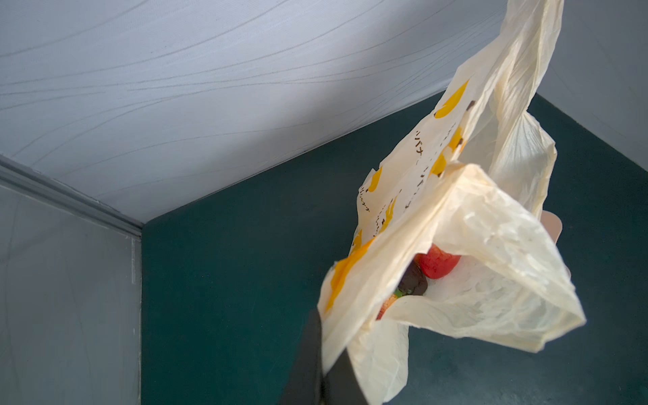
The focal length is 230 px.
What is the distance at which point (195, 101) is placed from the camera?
0.407 meters

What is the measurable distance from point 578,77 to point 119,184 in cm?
107.0

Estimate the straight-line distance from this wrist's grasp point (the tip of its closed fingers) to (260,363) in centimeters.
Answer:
44.0

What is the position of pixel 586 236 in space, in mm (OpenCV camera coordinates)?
(514, 70, 438)

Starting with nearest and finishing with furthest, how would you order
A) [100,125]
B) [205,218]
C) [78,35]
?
1. [78,35]
2. [100,125]
3. [205,218]

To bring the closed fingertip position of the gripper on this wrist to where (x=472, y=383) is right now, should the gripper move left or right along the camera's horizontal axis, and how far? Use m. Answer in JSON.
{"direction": "right", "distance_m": 0.250}

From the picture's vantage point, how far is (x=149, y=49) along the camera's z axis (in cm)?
32.5

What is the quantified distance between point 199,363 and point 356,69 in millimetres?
662

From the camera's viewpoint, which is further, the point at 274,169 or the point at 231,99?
the point at 274,169

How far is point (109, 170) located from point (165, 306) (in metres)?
0.300

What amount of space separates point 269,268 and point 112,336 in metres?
0.325

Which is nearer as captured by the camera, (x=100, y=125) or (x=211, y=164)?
(x=100, y=125)

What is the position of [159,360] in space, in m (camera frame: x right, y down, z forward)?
(-0.337, 0.318, 0.472)

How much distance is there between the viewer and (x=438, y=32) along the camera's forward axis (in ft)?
1.675

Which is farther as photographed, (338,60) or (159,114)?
(338,60)

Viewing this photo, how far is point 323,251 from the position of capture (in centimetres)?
51.4

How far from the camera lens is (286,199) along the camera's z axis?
0.592 meters

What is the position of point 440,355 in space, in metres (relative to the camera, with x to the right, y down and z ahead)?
(0.209, 0.259, 0.396)

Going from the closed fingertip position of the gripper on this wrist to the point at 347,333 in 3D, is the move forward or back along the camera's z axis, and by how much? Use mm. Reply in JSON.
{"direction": "back", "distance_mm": 18}

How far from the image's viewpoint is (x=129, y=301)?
0.513 m

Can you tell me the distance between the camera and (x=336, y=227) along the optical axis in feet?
1.748

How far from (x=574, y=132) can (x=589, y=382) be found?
49.1 cm

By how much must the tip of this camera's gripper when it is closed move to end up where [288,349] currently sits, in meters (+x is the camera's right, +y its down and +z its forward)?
(-0.064, 0.225, 0.345)

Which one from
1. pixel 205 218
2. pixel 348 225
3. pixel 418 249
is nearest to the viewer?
pixel 418 249

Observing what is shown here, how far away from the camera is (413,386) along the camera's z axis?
1.259 feet

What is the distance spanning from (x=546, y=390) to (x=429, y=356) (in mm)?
171

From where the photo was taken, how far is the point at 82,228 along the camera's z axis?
0.478 meters
